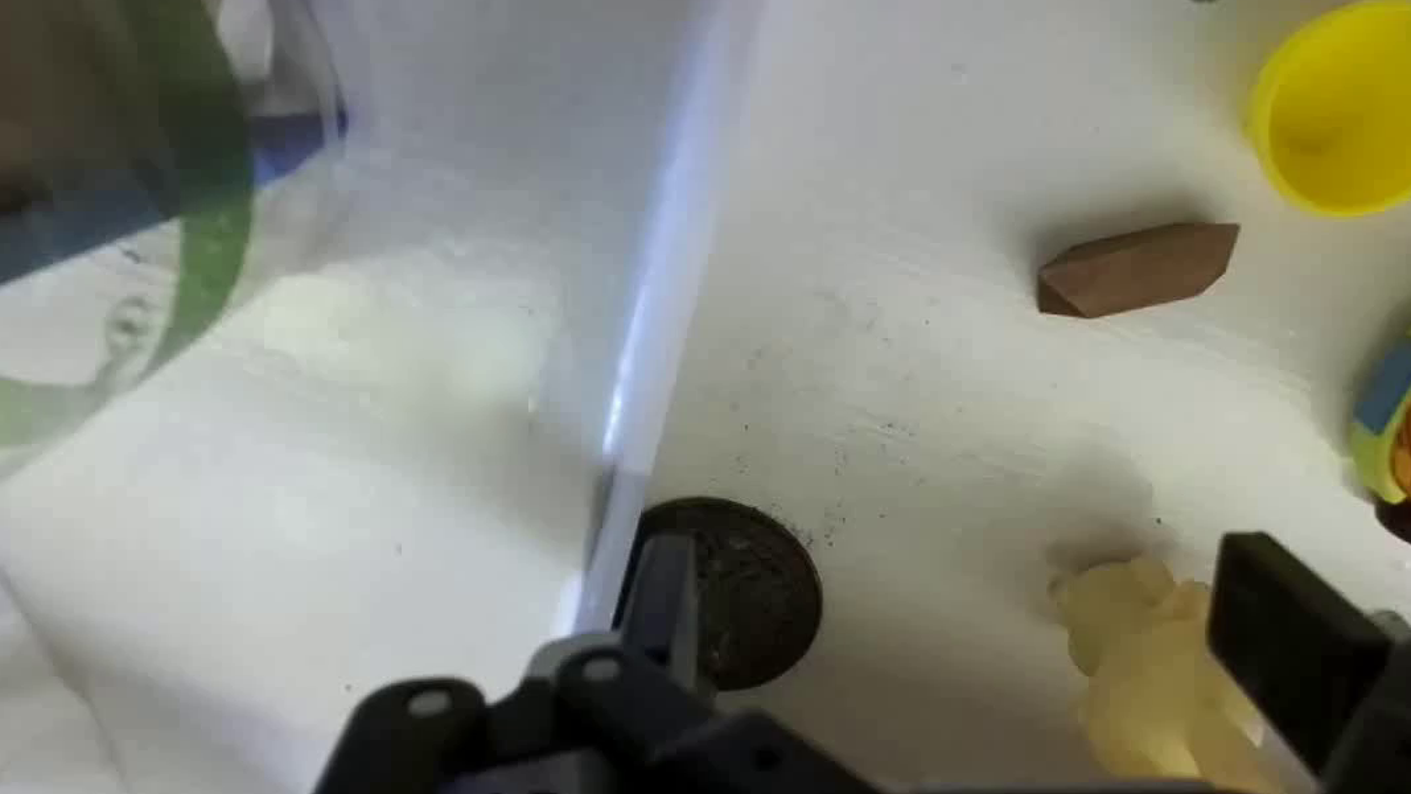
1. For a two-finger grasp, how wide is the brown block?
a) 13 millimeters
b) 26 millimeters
b
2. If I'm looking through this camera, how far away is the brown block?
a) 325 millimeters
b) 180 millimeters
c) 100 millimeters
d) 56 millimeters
a
